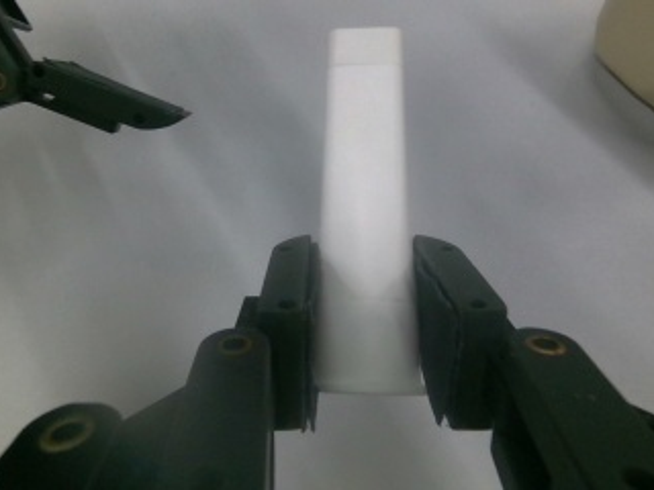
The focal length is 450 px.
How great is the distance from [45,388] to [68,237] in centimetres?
6.6

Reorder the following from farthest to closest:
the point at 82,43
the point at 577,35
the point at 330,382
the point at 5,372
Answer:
the point at 82,43 → the point at 577,35 → the point at 5,372 → the point at 330,382

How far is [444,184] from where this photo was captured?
0.185m

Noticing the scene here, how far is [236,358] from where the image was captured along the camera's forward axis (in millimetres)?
65

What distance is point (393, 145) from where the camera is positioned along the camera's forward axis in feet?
0.283

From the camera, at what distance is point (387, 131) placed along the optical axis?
3.43 inches

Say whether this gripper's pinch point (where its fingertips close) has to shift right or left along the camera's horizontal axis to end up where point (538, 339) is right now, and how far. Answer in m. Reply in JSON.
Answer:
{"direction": "right", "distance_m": 0.025}

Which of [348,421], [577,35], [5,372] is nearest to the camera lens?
[348,421]

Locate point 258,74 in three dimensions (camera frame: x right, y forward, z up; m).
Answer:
(-0.034, 0.221, 0.085)

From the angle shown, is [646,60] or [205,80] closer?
[646,60]

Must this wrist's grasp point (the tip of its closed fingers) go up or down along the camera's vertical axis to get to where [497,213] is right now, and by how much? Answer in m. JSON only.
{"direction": "up", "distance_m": 0.019}

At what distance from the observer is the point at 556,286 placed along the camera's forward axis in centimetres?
16.4

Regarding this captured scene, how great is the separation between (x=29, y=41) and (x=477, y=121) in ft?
0.834

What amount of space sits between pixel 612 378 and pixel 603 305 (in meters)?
0.026

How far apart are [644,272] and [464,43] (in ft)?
0.417

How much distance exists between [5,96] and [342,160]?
110 mm

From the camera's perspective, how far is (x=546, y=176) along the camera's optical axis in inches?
7.10

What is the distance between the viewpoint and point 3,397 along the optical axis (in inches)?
6.94

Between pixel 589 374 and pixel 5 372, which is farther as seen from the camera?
pixel 5 372

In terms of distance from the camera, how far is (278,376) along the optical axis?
0.239ft

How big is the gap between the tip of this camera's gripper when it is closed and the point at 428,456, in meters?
0.079

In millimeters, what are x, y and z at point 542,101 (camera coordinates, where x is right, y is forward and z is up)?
(94, 194, 63)

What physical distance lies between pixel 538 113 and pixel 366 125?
0.137 m

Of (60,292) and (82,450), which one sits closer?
(82,450)

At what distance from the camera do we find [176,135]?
214mm

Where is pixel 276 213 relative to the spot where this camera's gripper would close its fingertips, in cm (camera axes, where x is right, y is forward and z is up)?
(-2.9, 7.8, 2.0)

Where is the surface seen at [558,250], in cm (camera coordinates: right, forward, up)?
(8.8, 16.9, -0.2)
